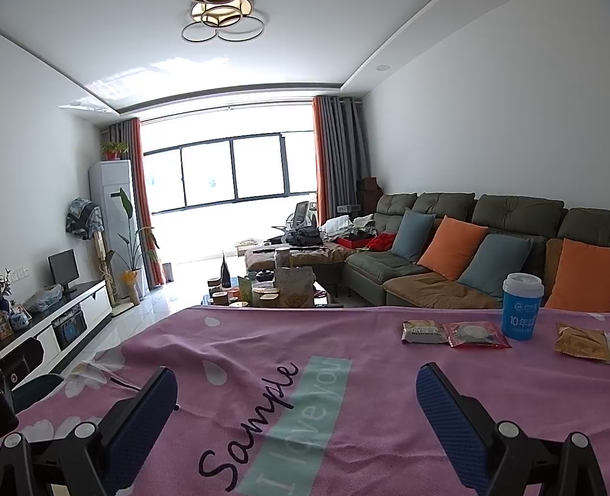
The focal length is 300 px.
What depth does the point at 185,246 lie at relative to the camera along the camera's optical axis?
14.482ft

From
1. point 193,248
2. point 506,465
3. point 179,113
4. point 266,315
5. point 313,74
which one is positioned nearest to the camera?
point 506,465

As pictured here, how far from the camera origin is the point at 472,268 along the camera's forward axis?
1.407 m

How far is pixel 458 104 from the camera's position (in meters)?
1.887

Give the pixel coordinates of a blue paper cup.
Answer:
(522, 306)

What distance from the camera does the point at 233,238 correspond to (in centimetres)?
457.0

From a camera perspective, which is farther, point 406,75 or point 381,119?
point 381,119

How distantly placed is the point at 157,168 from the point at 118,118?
1321 millimetres

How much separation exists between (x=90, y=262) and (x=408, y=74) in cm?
382.4

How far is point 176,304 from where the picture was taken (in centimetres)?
276.8

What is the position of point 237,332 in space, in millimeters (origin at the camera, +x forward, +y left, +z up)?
(380, 91, -113)

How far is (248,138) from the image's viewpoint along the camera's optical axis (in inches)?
169.94

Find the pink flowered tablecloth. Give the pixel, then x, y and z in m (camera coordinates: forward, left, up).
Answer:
(389, 435), at (0.179, -0.064, -0.135)

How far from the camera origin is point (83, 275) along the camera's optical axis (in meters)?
2.433

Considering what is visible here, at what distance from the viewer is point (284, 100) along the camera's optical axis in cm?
358.8

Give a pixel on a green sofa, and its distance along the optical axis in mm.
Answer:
[519,215], 1299 mm

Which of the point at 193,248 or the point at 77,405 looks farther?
the point at 193,248

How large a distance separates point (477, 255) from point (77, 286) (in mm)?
3189

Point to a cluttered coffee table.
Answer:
(264,290)

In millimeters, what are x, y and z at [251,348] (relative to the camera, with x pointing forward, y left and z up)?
(332, 63, -118)

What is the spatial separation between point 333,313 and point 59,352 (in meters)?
2.101
